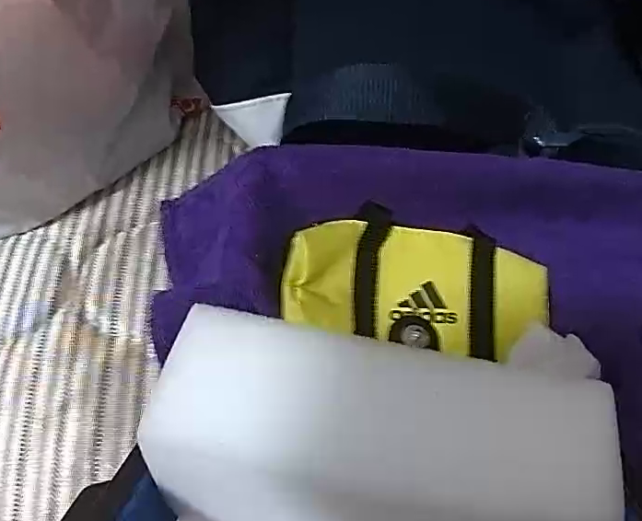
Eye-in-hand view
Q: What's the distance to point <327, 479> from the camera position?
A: 83 millimetres.
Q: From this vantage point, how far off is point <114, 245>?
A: 266 millimetres.
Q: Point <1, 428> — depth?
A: 199 millimetres.
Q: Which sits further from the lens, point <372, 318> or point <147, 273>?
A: Point <147, 273>.
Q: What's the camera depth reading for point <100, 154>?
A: 269 millimetres.
